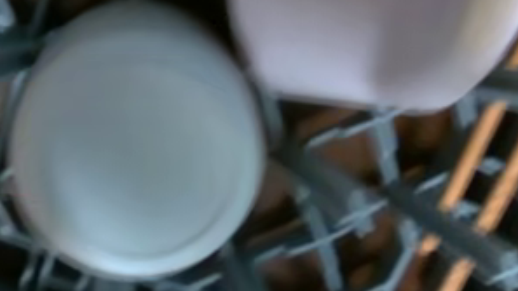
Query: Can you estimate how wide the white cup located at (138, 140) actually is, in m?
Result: 0.06 m.
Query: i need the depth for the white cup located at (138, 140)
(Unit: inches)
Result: 5 in.
